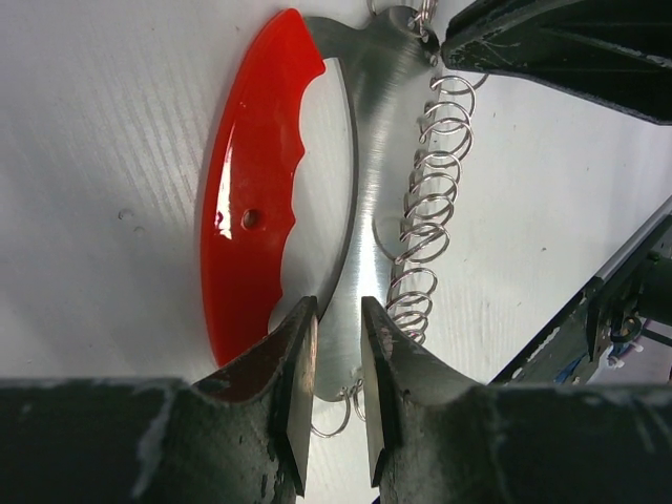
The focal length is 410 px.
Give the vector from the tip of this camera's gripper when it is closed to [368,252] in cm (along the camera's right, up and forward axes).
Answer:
(1.3, 1.9, 1.5)

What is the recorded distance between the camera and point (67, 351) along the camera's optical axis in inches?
4.07

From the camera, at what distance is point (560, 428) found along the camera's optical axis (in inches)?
1.22

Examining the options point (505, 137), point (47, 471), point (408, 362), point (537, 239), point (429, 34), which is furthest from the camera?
point (537, 239)

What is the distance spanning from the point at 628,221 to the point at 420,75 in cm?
31.4

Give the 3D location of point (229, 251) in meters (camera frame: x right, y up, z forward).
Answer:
(-0.034, 0.000, 0.122)

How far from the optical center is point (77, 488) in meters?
0.029

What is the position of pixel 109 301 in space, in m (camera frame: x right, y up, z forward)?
(-0.061, -0.013, 0.107)

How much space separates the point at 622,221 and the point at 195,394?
1.361 feet

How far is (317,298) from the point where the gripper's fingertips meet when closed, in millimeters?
8

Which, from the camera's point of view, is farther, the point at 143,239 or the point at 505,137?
the point at 505,137

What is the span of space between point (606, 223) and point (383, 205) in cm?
26.4

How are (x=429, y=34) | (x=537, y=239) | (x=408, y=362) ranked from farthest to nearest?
(x=537, y=239) → (x=429, y=34) → (x=408, y=362)

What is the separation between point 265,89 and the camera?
0.381 ft

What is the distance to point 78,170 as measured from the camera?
95mm

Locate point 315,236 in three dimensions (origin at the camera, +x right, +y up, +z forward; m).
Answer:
(-0.009, 0.005, 0.145)

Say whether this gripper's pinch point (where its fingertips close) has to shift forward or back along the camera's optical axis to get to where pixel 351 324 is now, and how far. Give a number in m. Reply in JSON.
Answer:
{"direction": "forward", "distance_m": 0.020}

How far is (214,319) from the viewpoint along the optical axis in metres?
0.124

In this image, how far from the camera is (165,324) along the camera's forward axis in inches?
4.64

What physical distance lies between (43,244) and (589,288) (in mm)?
379

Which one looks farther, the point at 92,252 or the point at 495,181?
the point at 495,181

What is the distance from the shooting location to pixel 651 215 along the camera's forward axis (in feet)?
1.377

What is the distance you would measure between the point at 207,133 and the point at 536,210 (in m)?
0.206

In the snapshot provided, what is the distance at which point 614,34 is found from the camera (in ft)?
0.386

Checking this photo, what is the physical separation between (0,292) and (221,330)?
5.5cm

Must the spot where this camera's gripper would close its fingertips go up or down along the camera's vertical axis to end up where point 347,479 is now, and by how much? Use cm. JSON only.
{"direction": "down", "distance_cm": 9.1}
